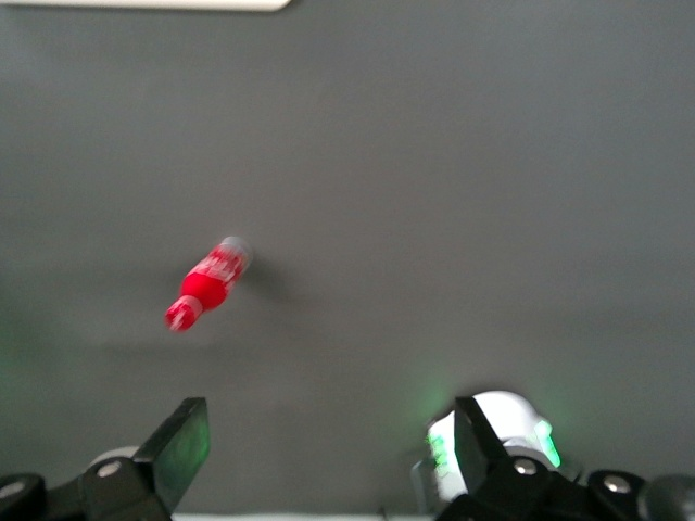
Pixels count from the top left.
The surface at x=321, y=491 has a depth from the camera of 72.2 centimetres.
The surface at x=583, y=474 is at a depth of 70.3 centimetres.
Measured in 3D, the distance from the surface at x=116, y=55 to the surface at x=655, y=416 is 93.2 centimetres.
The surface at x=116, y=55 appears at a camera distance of 50.5 centimetres.
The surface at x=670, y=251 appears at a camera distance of 57.1 centimetres.
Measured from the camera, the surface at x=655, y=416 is 66.2 centimetres away.
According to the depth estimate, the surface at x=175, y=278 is 59.8 centimetres from the camera.
